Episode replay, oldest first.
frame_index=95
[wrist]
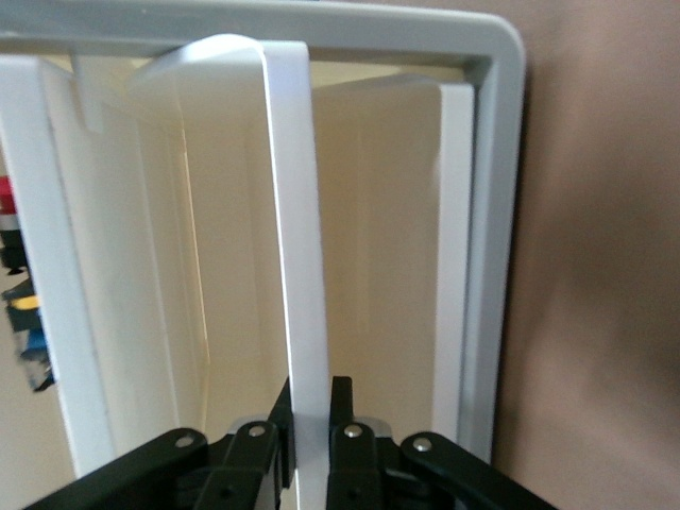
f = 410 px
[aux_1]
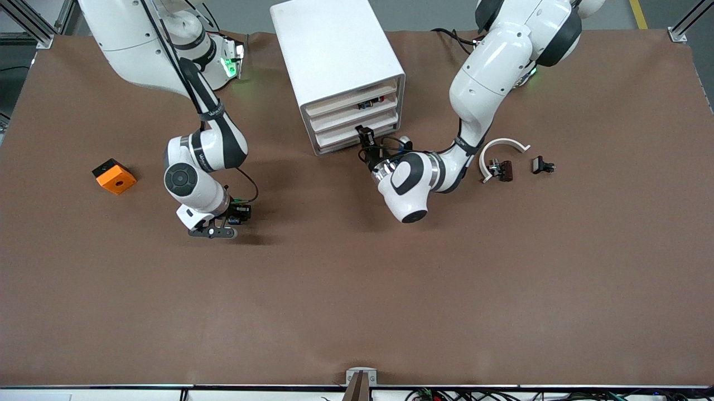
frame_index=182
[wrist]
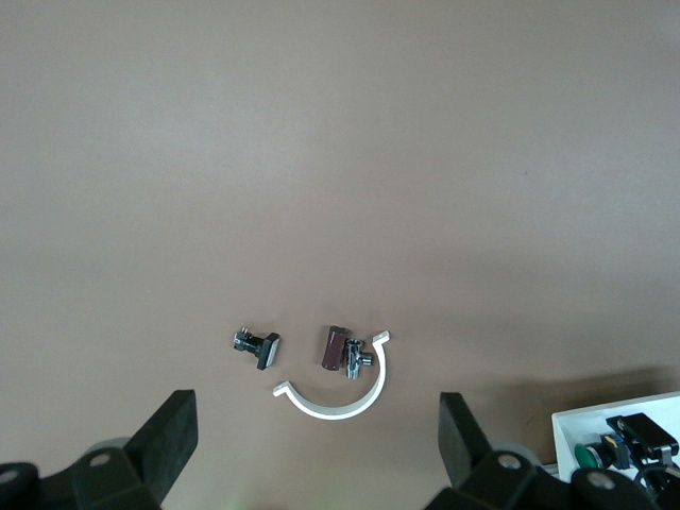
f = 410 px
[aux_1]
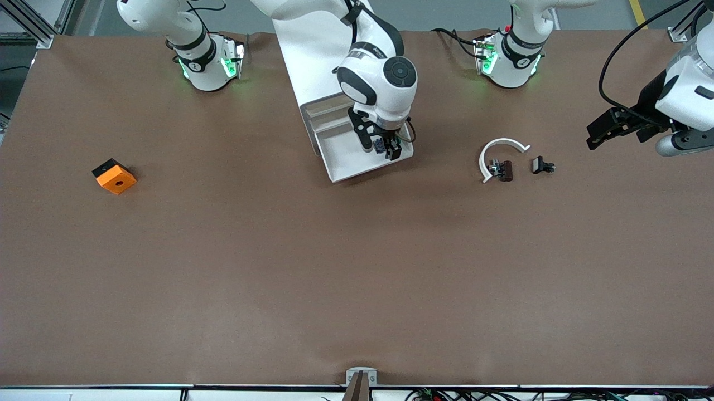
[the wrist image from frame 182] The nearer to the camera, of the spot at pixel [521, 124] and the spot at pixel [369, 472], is the spot at pixel [521, 124].
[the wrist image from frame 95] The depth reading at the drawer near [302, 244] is 0.112 m.
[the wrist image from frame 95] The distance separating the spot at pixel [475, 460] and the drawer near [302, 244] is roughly 0.071 m.
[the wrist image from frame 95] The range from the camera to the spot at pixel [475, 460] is 0.104 m.
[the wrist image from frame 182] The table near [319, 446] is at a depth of 0.665 m.
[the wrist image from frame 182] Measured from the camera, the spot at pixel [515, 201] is 0.592 m away.
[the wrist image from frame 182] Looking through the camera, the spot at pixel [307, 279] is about 0.622 m away.
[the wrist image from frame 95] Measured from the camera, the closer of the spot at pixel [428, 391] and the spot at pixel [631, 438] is the spot at pixel [631, 438].
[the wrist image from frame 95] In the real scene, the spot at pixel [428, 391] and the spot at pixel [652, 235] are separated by 0.109 m, point to point.
